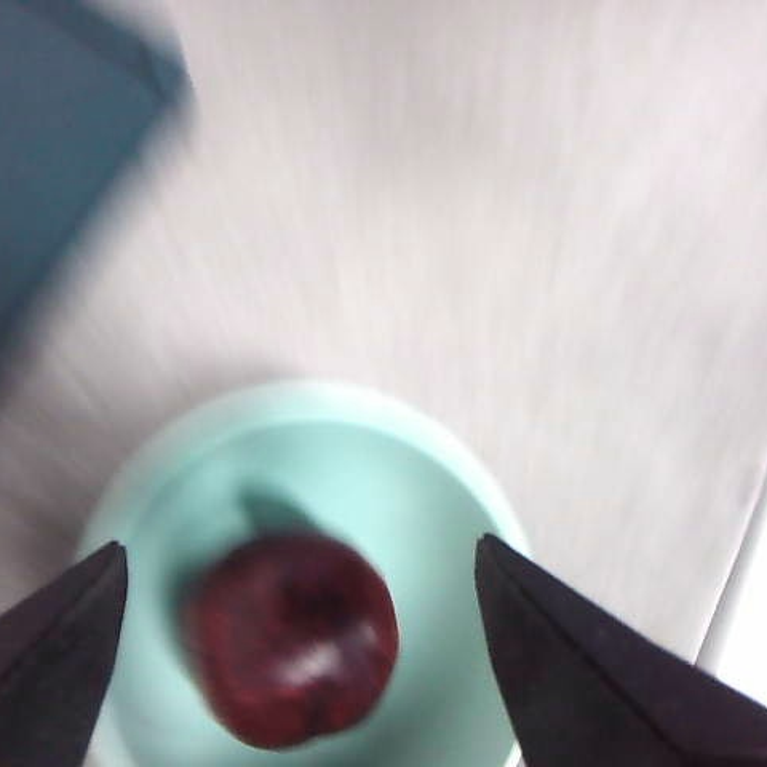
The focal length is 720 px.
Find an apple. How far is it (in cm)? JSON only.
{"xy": [290, 631], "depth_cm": 18.7}
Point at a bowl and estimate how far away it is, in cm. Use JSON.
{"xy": [350, 456], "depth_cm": 24.6}
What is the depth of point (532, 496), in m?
0.26
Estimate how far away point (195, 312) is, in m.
0.26
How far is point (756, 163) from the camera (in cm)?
31.1
